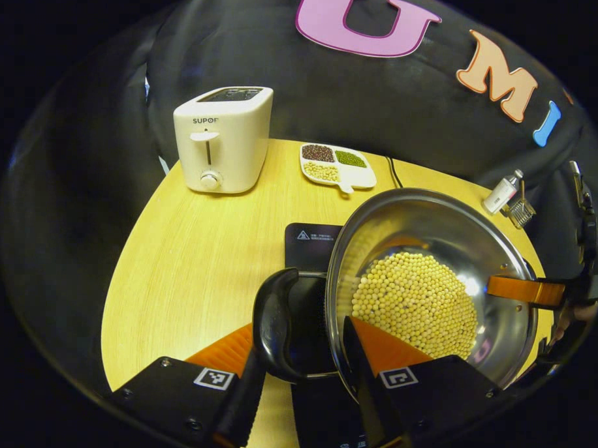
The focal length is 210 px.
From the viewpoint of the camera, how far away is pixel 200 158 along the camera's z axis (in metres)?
0.248

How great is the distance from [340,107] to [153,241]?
0.469 metres

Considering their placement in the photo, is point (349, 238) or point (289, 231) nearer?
point (349, 238)

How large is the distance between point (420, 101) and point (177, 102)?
1.920 feet

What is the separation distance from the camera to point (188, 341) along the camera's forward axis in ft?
0.530

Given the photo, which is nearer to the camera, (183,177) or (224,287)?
(224,287)

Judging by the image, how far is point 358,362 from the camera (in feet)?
0.259

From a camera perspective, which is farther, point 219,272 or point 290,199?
point 290,199

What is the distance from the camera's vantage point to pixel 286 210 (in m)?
0.311

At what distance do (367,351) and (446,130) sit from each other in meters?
0.597

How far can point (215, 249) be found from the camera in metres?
0.244

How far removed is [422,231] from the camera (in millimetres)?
213

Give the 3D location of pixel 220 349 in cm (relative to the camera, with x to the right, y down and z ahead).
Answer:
(-4.4, 7.6, 8.8)

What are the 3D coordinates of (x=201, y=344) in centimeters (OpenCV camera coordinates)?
(-10.2, 13.9, 16.3)

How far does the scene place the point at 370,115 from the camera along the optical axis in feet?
1.345

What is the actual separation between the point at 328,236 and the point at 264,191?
152 mm

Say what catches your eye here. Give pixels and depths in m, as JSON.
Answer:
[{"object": "steel pot", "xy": [444, 222], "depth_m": 0.202}, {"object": "black induction cooktop", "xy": [309, 244], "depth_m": 0.225}, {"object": "white toaster", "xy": [222, 139], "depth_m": 0.229}, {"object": "black side handle", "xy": [273, 325], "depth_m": 0.097}]

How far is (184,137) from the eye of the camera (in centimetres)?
22.4
